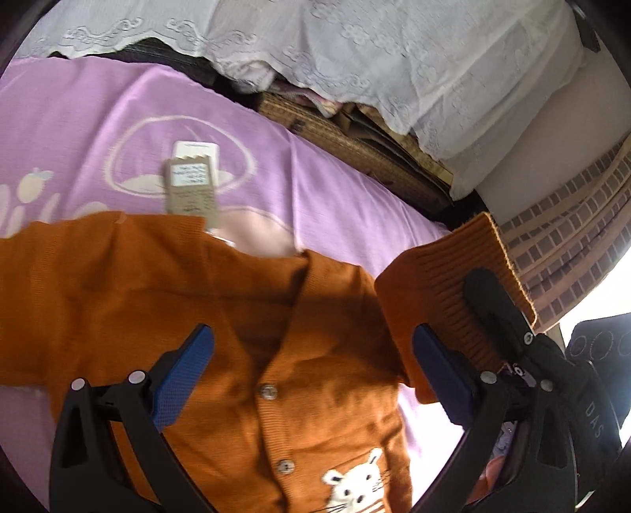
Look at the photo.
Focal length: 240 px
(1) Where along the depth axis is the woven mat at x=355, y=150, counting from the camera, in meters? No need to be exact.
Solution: Maybe 0.51 meters.
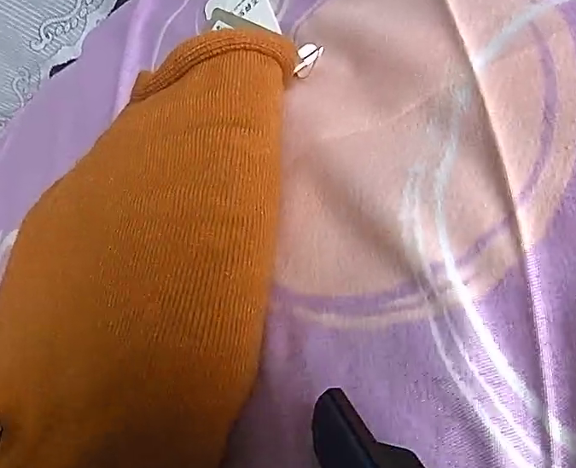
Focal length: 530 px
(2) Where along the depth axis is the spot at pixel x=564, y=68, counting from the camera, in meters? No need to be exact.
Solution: Maybe 0.13 meters.
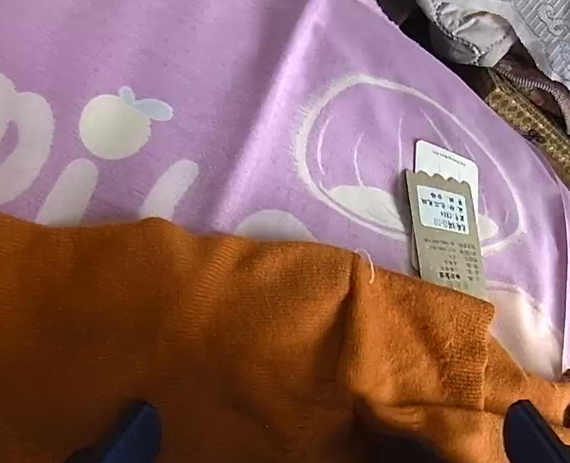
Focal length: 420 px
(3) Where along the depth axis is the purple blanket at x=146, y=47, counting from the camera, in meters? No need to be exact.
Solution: Maybe 0.19 meters.
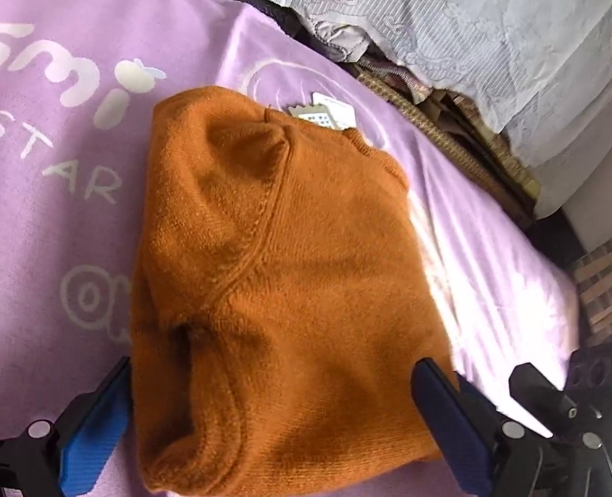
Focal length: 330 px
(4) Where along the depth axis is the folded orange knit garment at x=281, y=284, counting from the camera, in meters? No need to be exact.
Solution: Maybe 0.10 meters.
